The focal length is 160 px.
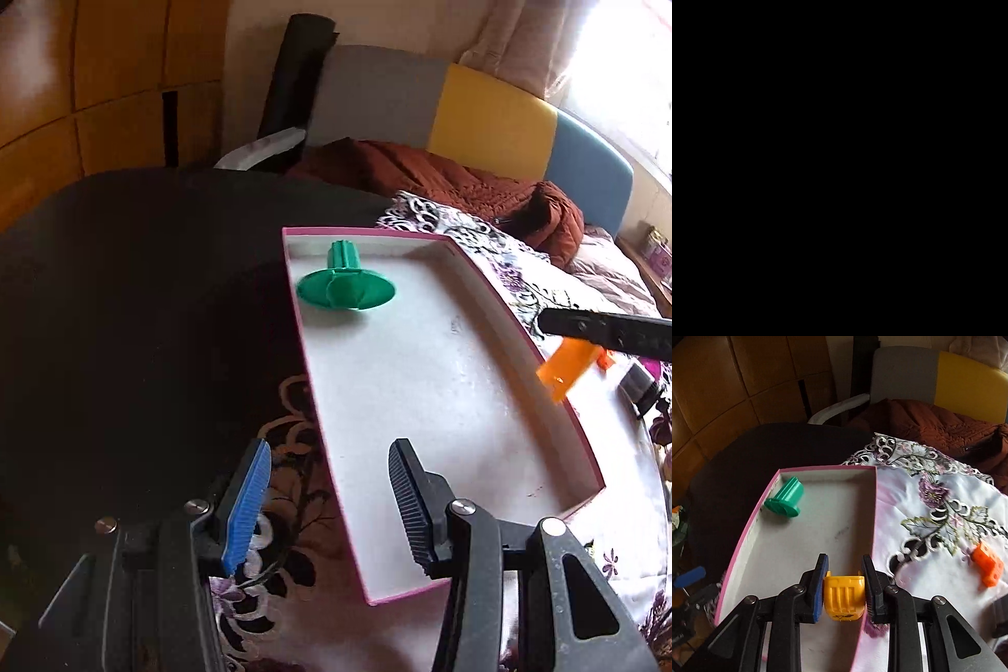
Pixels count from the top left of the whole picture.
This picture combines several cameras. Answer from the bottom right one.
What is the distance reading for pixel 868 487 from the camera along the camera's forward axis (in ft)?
0.849

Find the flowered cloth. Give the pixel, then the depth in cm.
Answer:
[934,522], 20.5 cm

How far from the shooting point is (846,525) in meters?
0.221

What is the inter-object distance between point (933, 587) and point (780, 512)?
0.803ft

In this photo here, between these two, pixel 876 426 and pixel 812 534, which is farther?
pixel 876 426

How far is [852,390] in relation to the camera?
87.1cm

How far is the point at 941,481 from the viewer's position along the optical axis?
0.836ft

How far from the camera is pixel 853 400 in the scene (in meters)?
0.708

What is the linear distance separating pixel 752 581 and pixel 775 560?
0.050 metres

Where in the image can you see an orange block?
[987, 567]

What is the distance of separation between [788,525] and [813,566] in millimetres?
81

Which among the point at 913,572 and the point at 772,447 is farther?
the point at 772,447

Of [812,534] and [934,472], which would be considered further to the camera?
[934,472]

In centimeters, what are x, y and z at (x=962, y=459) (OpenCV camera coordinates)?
(38.7, -15.2, 38.3)

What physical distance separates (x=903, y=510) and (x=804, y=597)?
7.68 inches

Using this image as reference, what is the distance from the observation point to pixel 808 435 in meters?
0.445

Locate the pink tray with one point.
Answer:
(871, 516)

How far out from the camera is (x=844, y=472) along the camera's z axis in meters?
0.267

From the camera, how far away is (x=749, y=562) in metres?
0.204

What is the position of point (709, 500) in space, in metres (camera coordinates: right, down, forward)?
(-0.383, -0.020, 0.350)
